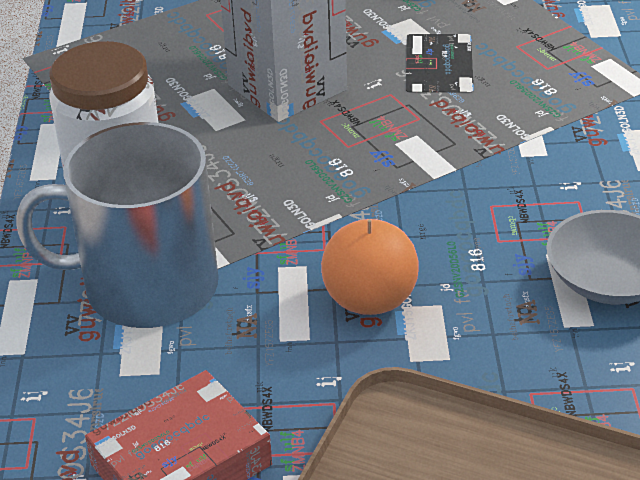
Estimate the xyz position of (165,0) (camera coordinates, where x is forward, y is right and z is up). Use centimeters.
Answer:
(122.5, -13.7, 21.3)

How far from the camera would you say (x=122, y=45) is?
0.941m

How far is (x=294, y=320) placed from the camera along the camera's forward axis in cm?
90.6

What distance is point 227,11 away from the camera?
106.5 cm

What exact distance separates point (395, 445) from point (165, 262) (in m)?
0.187

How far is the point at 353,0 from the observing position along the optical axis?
1213 millimetres

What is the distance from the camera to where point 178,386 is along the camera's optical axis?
825mm

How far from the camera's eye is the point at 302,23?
1.037 m

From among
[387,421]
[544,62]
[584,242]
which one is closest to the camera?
[387,421]

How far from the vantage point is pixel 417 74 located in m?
1.119

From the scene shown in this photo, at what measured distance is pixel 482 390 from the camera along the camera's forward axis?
0.835 metres

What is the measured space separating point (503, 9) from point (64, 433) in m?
0.571

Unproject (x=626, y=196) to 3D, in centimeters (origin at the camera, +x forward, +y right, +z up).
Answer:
(99.4, 22.1, 3.1)

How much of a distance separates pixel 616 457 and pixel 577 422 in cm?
3.0

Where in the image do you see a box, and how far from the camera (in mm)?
(182, 437), 794 mm

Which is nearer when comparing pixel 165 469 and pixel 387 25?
pixel 165 469

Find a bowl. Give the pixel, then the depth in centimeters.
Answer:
[598,255], 94.0 centimeters

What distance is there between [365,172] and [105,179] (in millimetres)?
205

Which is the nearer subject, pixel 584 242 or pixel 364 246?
pixel 364 246
